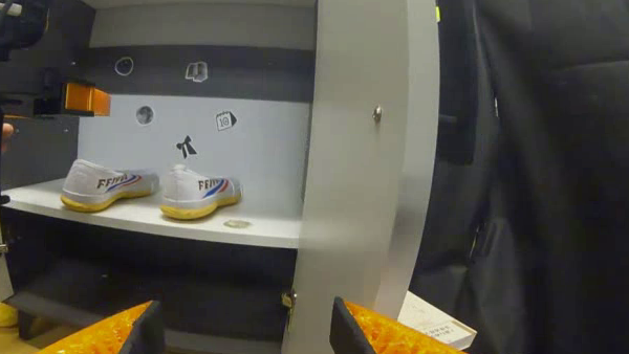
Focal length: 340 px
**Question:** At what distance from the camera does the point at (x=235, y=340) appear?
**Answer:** 40.9 cm.

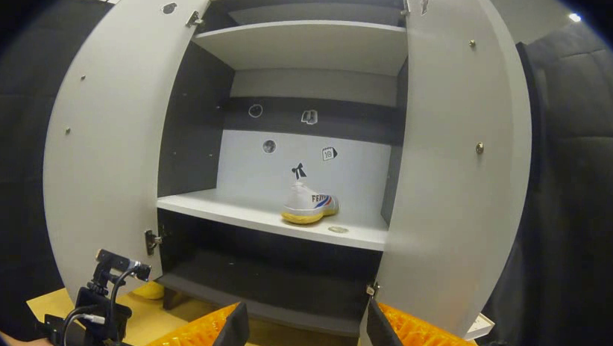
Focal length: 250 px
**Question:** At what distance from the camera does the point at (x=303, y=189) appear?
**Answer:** 42.4 cm.

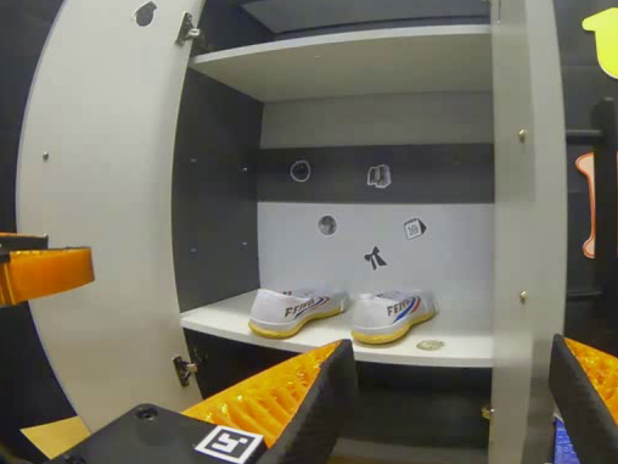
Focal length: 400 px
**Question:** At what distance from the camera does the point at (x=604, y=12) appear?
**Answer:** 72.7 cm.

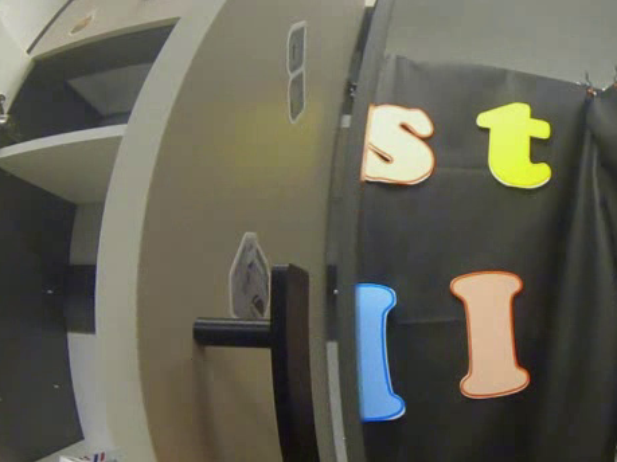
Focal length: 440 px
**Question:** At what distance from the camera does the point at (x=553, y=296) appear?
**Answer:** 88.7 cm.

